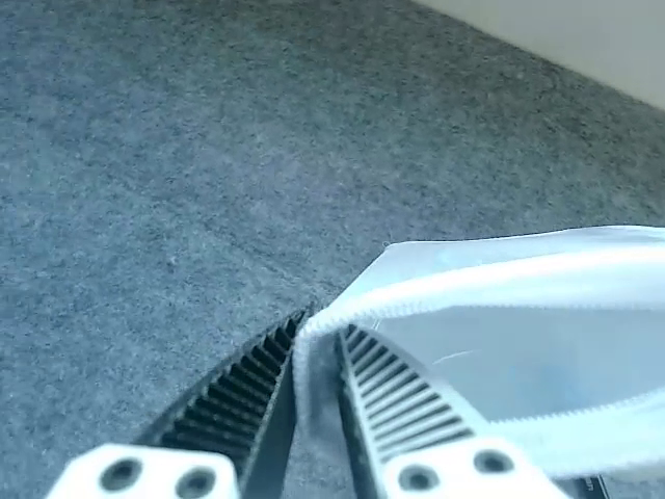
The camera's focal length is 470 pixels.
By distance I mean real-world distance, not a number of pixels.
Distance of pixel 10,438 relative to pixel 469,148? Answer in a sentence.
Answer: The direct distance between pixel 469,148 and pixel 10,438 works out to 348 mm.
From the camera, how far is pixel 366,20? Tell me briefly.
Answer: From the lens, pixel 366,20 is about 428 mm away.
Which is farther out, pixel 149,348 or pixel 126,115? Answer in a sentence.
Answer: Of the pair pixel 149,348 and pixel 126,115, the one farther out is pixel 126,115.
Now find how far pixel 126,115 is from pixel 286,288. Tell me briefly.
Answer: distance from pixel 286,288 to pixel 126,115 is roughly 176 mm
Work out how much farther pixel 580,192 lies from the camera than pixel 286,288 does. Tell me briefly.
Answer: Relative to pixel 286,288, pixel 580,192 is further back by 73 mm.
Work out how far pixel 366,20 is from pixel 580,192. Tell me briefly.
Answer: From pixel 366,20 to pixel 580,192 it is 238 mm.
